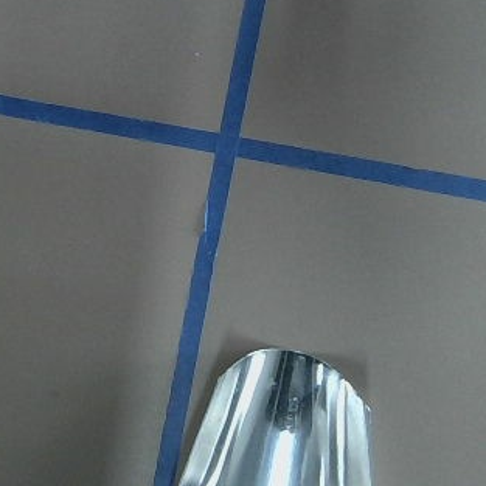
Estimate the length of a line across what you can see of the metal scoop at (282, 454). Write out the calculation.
Physical size: about 8.3 cm
Edge pixels: (190, 454), (368, 454)
Apparent size = 368 - 190 = 178 px
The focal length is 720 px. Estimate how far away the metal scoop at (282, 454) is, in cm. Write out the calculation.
Distance = focal length * physical size / apparent size = 720 * 8.3 / 178 = 33.6 cm
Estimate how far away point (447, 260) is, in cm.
34.3
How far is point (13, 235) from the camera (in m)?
0.363
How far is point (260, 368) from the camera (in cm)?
34.5
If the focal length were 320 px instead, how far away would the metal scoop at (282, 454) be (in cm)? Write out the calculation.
Distance = focal length * physical size / apparent size = 320 * 8.3 / 178 = 14.9 cm
